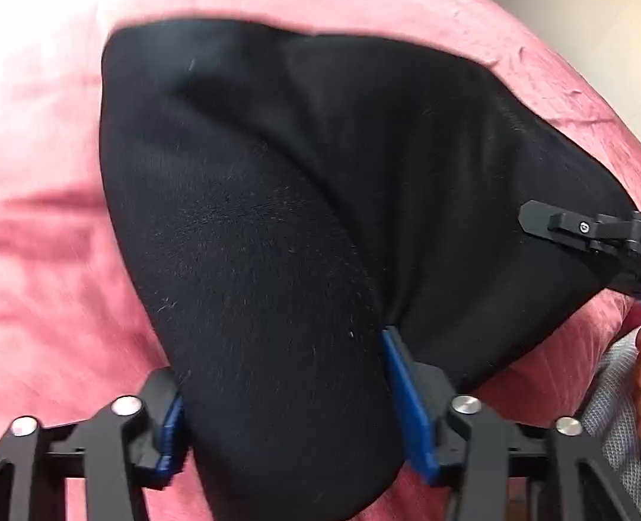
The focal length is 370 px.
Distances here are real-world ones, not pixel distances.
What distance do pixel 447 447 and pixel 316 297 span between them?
0.053 m

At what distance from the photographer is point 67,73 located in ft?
0.598

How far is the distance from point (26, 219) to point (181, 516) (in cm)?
15.2

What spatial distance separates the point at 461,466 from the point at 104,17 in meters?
0.365

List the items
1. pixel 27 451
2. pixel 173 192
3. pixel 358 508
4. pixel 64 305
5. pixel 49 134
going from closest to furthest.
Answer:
pixel 27 451
pixel 358 508
pixel 173 192
pixel 64 305
pixel 49 134

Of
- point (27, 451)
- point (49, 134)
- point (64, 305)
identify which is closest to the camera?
point (27, 451)

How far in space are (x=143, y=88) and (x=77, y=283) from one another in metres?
0.089

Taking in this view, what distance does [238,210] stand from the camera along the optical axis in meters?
0.106

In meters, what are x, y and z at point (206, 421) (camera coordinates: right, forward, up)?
(-0.028, 0.084, -0.041)

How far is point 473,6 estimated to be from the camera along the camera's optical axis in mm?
702

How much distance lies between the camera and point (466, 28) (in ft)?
1.684

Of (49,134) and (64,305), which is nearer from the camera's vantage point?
(64,305)

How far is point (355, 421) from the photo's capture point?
3.62 inches

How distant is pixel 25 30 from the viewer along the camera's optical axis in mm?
191

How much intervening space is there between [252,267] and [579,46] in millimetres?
2179

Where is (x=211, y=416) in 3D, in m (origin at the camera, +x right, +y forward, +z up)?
(-0.027, 0.084, -0.040)

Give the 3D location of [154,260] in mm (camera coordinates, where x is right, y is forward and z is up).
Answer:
(-49, 100, 0)

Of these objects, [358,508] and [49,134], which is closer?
[358,508]

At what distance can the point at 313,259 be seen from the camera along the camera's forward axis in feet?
0.353

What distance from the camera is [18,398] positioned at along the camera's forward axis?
0.103m

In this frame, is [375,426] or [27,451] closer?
[27,451]

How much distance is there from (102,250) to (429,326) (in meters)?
0.151

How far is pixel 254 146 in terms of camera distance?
0.125 metres
